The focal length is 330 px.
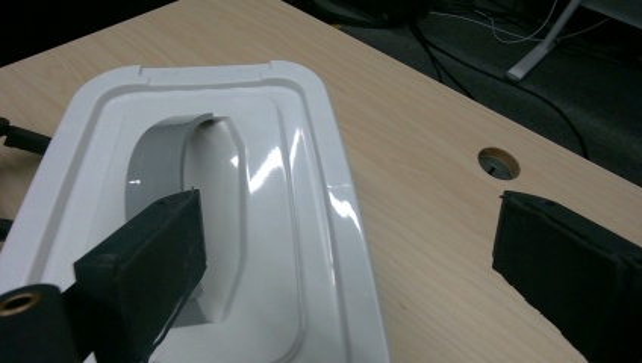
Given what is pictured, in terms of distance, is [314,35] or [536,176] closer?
[536,176]

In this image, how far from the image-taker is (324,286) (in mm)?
165

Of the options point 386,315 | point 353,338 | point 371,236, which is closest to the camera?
point 353,338

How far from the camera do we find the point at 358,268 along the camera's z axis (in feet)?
0.538

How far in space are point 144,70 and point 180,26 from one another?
0.319 meters

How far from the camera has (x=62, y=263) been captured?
0.541 feet

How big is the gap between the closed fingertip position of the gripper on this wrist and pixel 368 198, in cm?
23.2

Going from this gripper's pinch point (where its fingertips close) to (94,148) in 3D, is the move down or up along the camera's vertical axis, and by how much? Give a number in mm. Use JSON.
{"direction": "up", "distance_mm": 29}

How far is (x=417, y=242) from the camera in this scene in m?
0.316

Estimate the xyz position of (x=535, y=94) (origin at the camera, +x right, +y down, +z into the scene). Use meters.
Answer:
(0.999, -0.408, 1.511)

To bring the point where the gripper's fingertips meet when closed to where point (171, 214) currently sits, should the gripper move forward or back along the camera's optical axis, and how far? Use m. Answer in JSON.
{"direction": "back", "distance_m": 0.036}

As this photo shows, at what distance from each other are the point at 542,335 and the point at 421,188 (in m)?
0.165

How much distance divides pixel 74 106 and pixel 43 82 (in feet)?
0.914

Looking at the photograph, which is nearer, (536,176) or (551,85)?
(536,176)

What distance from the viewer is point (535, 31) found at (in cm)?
183.6

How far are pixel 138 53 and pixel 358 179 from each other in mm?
356

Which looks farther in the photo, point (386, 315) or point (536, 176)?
point (536, 176)

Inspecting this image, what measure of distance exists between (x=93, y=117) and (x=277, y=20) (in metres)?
0.394

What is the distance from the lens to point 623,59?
174.3cm

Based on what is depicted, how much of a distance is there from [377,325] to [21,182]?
372 millimetres

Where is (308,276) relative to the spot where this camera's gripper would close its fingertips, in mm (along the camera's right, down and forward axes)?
(-15, 40, 55)

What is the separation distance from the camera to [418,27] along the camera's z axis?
176.6 centimetres

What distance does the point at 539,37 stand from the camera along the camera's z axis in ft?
5.915

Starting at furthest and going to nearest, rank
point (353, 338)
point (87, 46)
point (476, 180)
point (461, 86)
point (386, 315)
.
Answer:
point (461, 86), point (87, 46), point (476, 180), point (386, 315), point (353, 338)

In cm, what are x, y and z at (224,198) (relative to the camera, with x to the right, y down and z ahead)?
(-5.3, 0.9, 18.4)

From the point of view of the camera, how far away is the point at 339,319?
0.156m

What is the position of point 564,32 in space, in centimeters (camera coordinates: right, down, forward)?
(132.7, -81.5, 176.9)
